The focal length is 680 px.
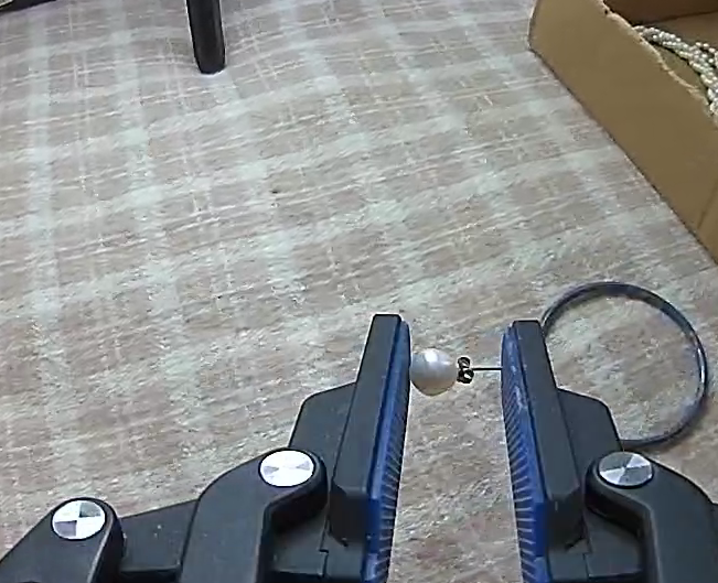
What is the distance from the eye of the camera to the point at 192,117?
12.00 inches

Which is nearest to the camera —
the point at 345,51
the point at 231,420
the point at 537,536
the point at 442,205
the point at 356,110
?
the point at 537,536

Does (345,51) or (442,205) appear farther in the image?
(345,51)

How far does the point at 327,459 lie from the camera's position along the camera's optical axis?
3.39 inches

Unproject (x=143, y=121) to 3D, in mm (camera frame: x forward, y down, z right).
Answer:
(301, -76, -102)

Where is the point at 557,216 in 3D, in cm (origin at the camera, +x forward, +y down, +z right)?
(27.8, -3.1, 8.4)

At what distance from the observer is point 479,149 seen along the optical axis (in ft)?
0.985

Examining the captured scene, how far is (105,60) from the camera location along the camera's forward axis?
0.326 metres

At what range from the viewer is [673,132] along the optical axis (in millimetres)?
260

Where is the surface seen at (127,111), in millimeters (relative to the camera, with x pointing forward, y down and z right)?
(304, -81, -112)

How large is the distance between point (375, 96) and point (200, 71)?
0.297 feet

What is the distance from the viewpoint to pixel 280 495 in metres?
0.078

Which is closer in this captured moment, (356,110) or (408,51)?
(356,110)

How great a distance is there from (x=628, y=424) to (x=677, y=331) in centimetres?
4.8

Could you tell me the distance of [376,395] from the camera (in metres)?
0.097

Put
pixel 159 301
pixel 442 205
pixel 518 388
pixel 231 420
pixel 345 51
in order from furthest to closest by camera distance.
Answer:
pixel 345 51
pixel 442 205
pixel 159 301
pixel 231 420
pixel 518 388

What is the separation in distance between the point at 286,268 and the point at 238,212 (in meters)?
0.034

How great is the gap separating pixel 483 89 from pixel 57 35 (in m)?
0.238

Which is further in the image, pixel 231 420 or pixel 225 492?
pixel 231 420

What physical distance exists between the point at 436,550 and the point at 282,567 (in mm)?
144

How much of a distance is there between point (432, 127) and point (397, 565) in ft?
0.642

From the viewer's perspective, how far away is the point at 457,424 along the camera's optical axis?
227mm

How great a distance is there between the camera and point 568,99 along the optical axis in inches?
12.78
